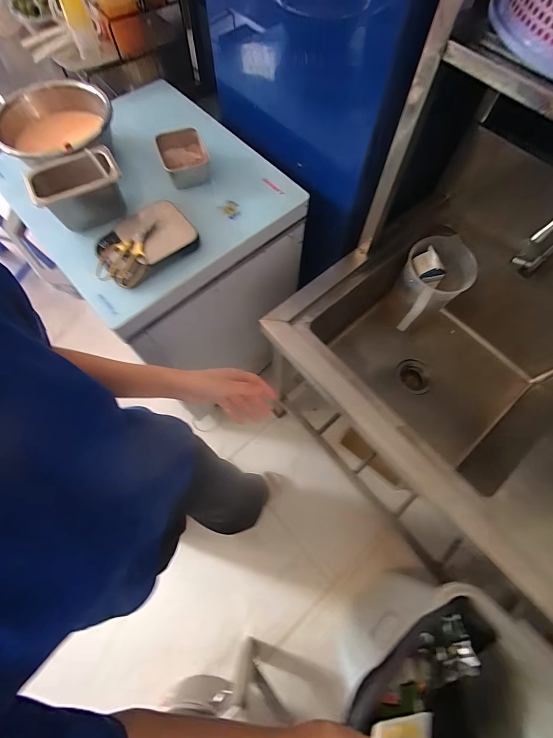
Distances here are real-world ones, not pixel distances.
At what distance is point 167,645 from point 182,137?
5.180 feet

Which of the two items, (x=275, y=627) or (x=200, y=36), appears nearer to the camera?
(x=200, y=36)

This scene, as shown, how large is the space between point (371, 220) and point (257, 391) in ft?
1.68

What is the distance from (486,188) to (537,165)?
4.91 inches

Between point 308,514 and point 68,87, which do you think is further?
point 308,514

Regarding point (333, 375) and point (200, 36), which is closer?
point (333, 375)

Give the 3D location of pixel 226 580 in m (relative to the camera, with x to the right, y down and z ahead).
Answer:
(-0.177, 0.748, 1.147)

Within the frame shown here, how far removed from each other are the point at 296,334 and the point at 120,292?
0.37 meters

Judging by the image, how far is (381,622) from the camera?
33.53 inches

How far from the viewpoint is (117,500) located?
40.2 centimetres

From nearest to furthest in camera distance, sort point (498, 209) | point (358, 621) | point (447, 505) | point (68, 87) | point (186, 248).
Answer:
1. point (447, 505)
2. point (186, 248)
3. point (68, 87)
4. point (498, 209)
5. point (358, 621)

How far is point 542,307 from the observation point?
836 millimetres

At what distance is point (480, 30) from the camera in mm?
476

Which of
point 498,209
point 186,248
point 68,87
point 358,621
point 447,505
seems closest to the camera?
point 447,505

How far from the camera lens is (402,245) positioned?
0.85 m

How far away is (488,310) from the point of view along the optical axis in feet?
3.01

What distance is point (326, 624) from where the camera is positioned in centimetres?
107.2

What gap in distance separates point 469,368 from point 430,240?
42.6 centimetres

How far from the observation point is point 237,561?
1.17 metres

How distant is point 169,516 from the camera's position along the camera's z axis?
0.62m

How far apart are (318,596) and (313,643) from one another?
0.438ft

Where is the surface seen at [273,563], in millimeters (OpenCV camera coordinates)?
(-10, 701, 1168)

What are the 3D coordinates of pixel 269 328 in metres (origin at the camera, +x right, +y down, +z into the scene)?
(-0.016, -0.089, 0.711)
